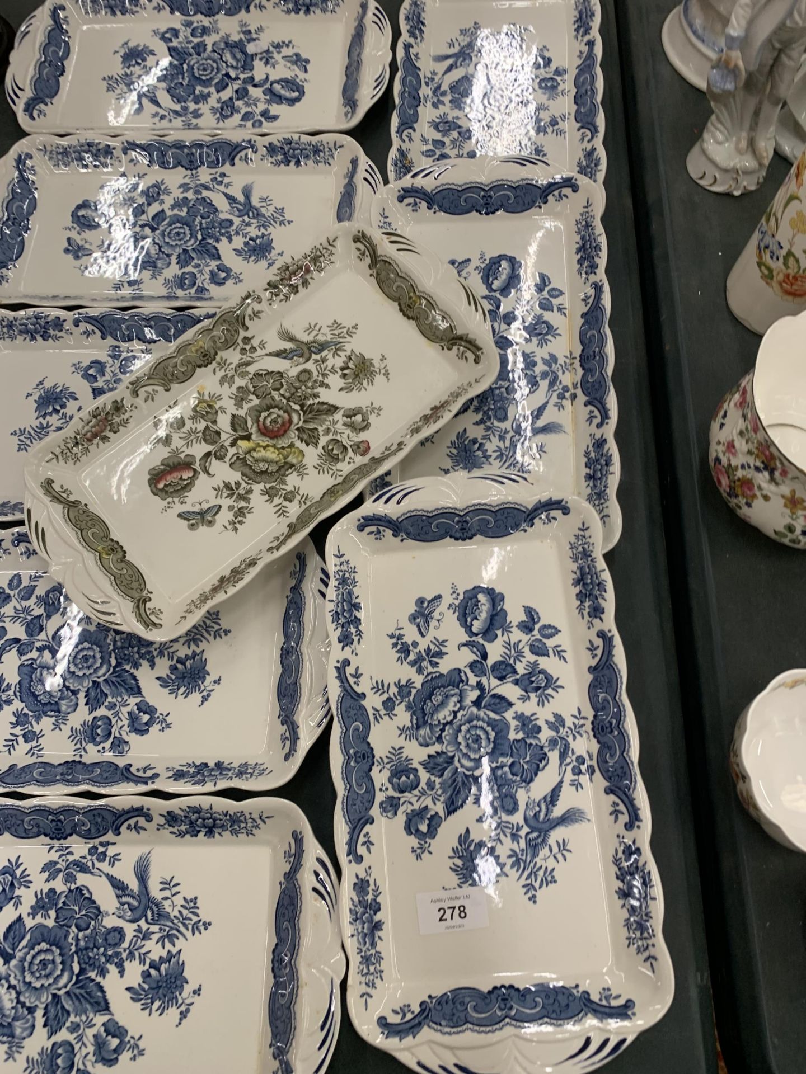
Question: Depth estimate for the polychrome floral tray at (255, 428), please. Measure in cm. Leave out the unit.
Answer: 56.5

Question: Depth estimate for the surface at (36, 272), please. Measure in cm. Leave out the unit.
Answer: 63.0

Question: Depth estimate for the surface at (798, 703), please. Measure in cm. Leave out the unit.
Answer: 45.2

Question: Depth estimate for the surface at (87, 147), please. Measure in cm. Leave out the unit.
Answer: 65.1

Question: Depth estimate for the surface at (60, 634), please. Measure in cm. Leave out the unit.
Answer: 53.5

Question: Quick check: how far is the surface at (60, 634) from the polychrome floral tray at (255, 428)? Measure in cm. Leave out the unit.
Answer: 15.8

